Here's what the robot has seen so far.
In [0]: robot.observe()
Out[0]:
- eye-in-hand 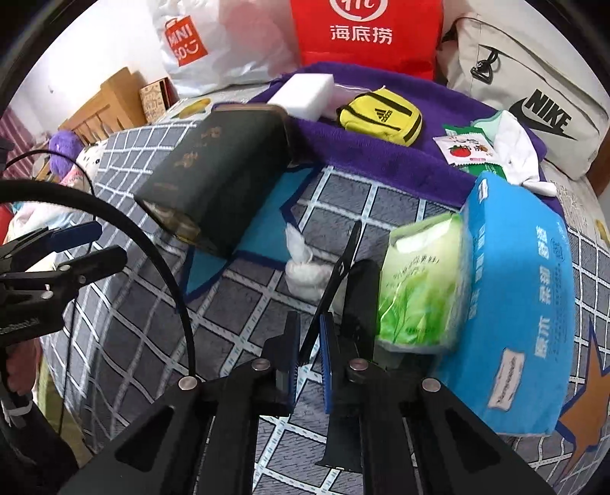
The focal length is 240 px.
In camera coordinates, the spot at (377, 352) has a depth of 12.9cm.
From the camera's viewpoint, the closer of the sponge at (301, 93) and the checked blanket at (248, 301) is the checked blanket.
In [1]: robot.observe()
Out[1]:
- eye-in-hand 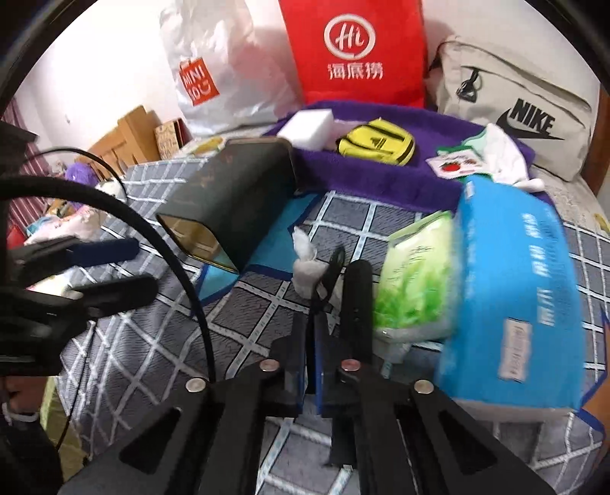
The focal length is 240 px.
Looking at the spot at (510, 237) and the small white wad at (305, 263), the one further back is the small white wad at (305, 263).
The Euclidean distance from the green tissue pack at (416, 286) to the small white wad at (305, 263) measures 6.9cm.
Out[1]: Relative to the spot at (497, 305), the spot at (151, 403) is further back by 4.1cm.
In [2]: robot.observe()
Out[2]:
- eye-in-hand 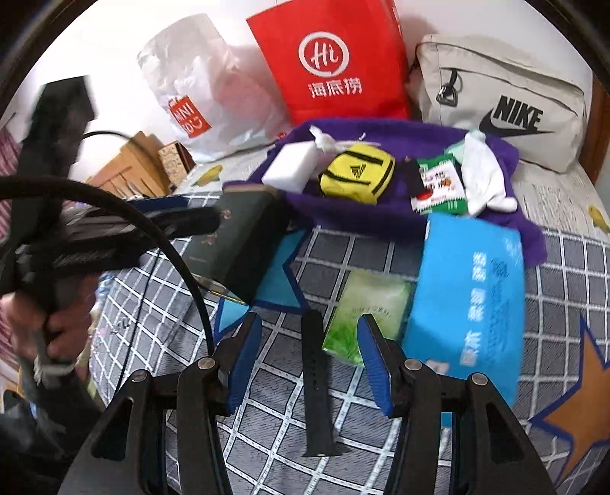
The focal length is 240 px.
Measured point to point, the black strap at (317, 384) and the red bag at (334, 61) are 42.6cm apart.
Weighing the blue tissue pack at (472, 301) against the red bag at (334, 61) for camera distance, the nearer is the blue tissue pack.
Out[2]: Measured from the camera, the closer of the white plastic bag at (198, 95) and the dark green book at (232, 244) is the dark green book.
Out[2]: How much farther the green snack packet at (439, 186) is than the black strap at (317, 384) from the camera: 5.1cm.
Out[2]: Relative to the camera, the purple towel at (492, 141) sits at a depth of 22.6cm.
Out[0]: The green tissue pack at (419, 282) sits 10.9cm from the camera.
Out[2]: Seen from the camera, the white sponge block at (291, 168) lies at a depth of 28.0cm.
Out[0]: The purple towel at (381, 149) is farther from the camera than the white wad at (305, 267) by 2.3cm.
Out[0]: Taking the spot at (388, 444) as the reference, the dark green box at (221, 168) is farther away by 9.1cm.
